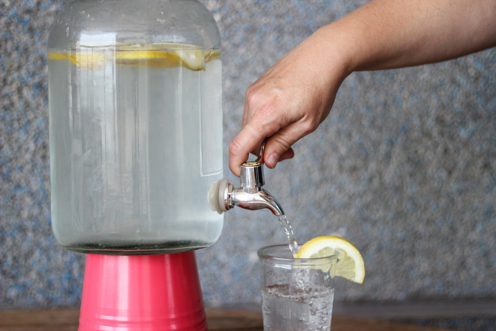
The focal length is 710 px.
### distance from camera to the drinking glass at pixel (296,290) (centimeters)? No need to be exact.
I'd estimate 68 cm.

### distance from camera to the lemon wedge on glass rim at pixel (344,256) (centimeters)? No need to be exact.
I'd estimate 71 cm.

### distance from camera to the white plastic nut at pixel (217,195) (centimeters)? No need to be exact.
I'd estimate 69 cm.

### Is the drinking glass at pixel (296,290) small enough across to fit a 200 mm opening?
Yes.

